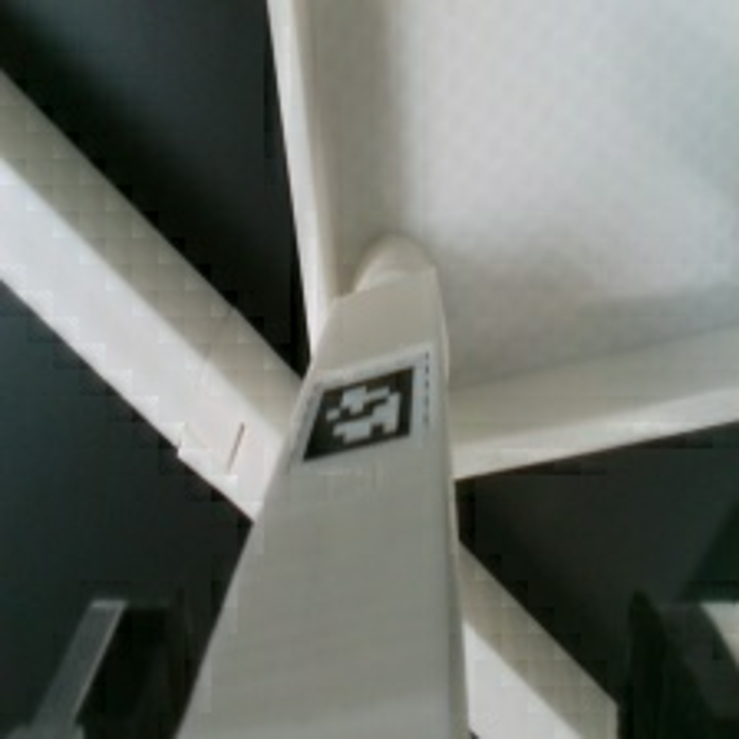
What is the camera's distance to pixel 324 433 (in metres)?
0.10

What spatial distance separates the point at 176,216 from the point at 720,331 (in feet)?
0.63

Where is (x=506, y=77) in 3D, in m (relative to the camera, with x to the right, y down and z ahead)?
(0.042, -0.052, 0.167)

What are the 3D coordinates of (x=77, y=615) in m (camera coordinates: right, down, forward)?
(-0.125, 0.060, 0.221)

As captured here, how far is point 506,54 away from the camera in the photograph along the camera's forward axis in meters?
0.17

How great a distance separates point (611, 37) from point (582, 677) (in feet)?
0.44

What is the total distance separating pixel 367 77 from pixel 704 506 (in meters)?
0.15

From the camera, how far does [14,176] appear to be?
0.15 meters

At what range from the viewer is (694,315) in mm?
182

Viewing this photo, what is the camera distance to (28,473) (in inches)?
8.16

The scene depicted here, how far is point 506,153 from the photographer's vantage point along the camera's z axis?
0.17 meters

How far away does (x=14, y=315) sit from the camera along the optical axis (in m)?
0.19

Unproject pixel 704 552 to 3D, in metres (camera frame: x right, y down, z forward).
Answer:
(0.128, 0.041, 0.203)

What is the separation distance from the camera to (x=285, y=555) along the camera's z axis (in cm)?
7.9

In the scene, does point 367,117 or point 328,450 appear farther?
point 367,117

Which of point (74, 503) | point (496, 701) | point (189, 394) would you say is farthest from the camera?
point (74, 503)

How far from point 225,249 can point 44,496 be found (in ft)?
0.32

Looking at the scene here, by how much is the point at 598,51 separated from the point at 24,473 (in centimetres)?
22.8

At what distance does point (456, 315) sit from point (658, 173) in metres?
0.07

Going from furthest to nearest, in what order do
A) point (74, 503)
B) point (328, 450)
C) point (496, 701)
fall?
point (74, 503), point (496, 701), point (328, 450)

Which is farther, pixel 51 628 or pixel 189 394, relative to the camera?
pixel 51 628

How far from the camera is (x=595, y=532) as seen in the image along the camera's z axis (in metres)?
0.20

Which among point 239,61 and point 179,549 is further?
point 179,549
